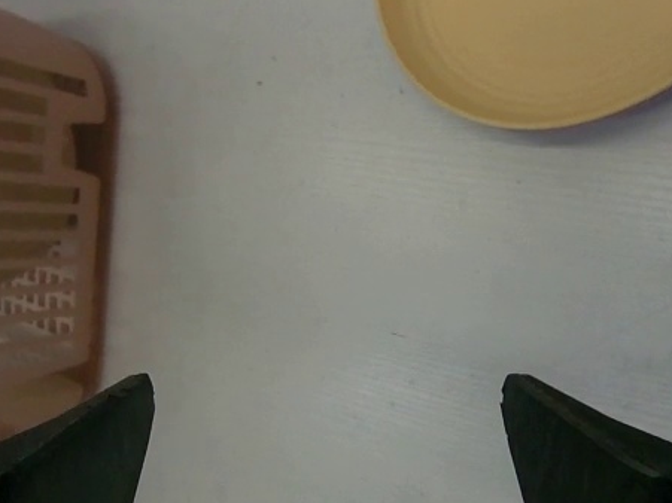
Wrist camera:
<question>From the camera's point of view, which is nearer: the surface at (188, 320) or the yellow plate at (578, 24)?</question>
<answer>The yellow plate at (578, 24)</answer>
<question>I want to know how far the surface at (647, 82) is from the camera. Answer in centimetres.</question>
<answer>25.7 cm</answer>
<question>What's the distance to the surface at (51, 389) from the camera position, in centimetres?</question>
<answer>49.2 cm</answer>
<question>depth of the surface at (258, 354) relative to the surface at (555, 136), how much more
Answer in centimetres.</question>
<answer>11.5 cm</answer>
